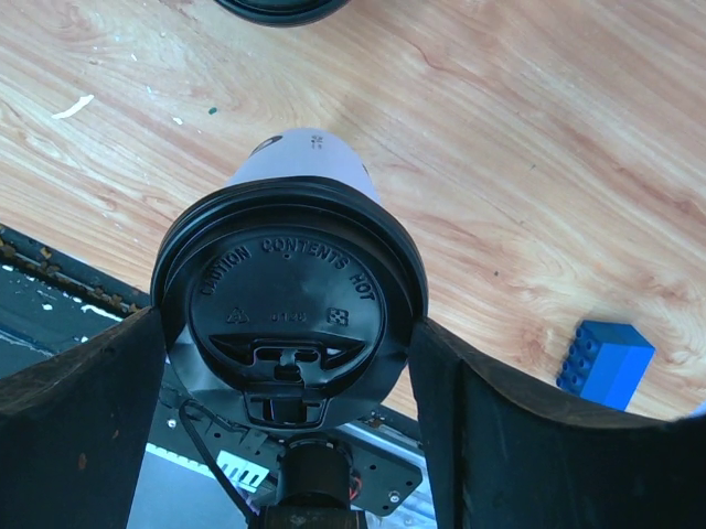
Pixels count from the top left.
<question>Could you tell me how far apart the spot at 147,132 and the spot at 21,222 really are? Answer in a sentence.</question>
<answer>Measured in 3D, the distance from the spot at 147,132 to the spot at 21,222 is 0.126 m.</answer>
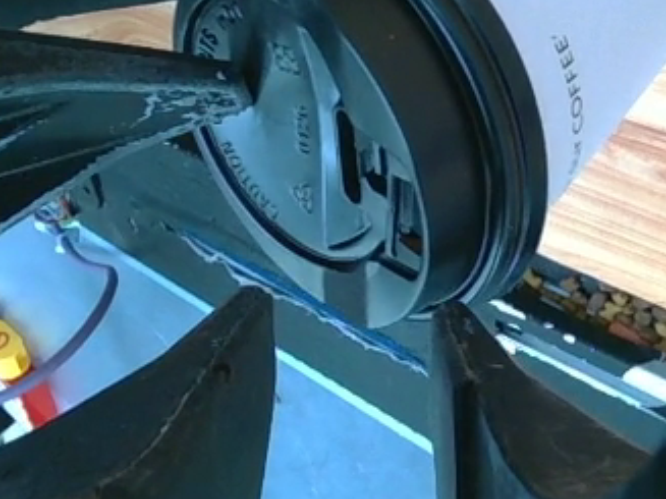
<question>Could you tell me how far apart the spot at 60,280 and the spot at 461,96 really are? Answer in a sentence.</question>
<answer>Measured in 3D, the distance from the spot at 60,280 to the spot at 461,96 is 0.659 m.</answer>
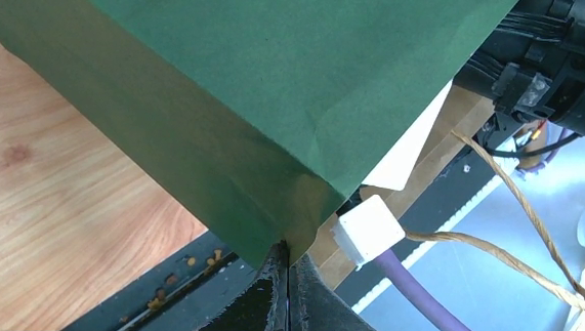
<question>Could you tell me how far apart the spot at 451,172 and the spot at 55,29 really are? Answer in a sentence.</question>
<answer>Measured in 3D, the distance from the spot at 451,172 to the spot at 55,29 is 0.435 m.</answer>
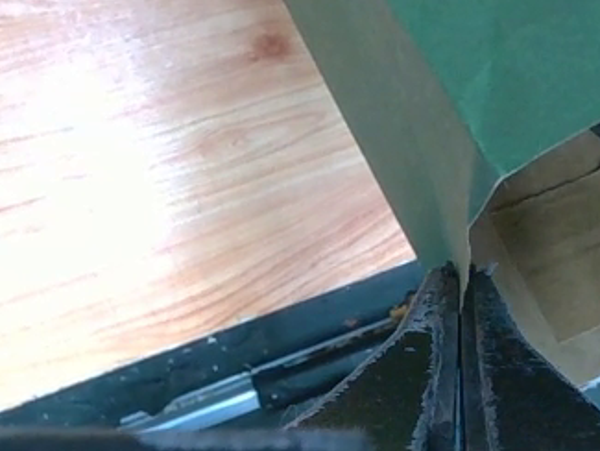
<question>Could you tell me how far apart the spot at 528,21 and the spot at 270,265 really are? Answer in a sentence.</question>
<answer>Measured in 3D, the distance from the spot at 528,21 to the spot at 270,265 is 0.288 m.</answer>
